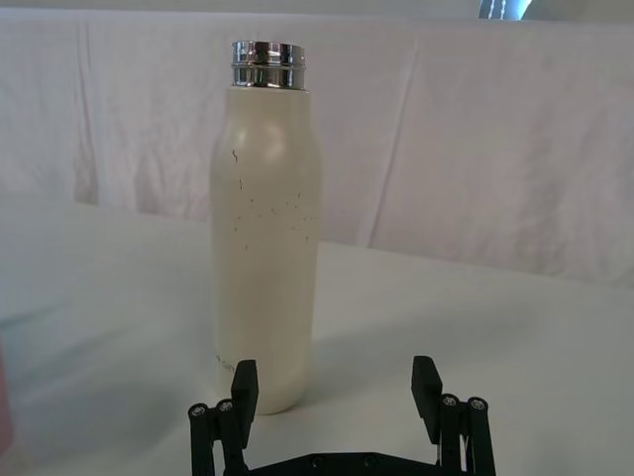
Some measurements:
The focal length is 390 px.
<question>Would pixel (149, 435) be farther from the viewpoint than pixel (107, 340)? Reply YES or NO.</question>
<answer>NO</answer>
<question>what's the real distance pixel (444, 260) to pixel (149, 435)
Give it in m. Roughly is fine. Tell me briefly.</question>
<answer>Approximately 0.47 m.</answer>
<question>Along the optical axis, what's the offset from pixel (142, 284) to pixel (514, 259), in m? Roughly is fine. Tell me briefly.</question>
<answer>I'd say 0.15 m.</answer>
